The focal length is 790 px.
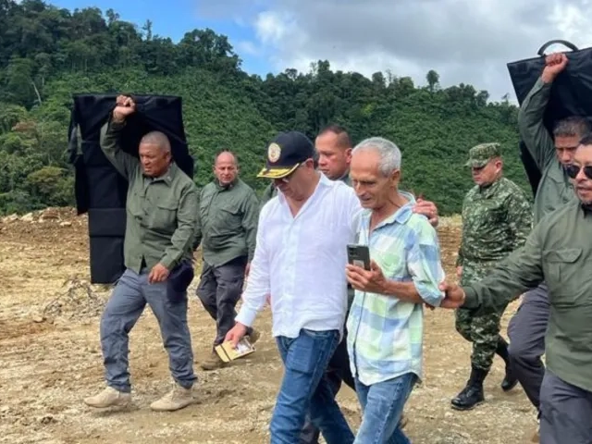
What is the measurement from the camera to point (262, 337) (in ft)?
26.5

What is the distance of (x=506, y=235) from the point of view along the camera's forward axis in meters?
5.35

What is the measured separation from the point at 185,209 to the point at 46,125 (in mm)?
33639

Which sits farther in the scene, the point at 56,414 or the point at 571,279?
the point at 56,414

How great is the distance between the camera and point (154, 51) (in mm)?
57324

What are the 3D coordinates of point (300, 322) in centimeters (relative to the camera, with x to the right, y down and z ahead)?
(2, 46, 360)

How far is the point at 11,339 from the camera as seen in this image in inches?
331

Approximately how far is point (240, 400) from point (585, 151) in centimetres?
347

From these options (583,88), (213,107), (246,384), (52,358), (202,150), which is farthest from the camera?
(213,107)

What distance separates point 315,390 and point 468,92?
186 feet

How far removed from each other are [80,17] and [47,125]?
77.8ft

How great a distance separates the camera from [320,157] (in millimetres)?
4544

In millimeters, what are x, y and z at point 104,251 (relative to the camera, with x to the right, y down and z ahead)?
(-1342, 204, 5524)

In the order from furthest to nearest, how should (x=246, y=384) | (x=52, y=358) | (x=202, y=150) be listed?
(x=202, y=150), (x=52, y=358), (x=246, y=384)

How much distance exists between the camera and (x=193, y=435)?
5.04 metres

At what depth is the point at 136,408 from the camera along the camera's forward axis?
5.57m

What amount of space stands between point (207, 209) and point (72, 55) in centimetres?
4937

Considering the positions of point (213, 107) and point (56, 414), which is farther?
point (213, 107)

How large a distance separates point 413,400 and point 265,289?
88.0 inches

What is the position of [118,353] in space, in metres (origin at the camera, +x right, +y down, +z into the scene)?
(-1.18, 0.88, 5.25)

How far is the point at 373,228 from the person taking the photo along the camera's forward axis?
3.27 meters

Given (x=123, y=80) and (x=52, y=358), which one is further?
(x=123, y=80)

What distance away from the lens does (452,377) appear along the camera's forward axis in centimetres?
639
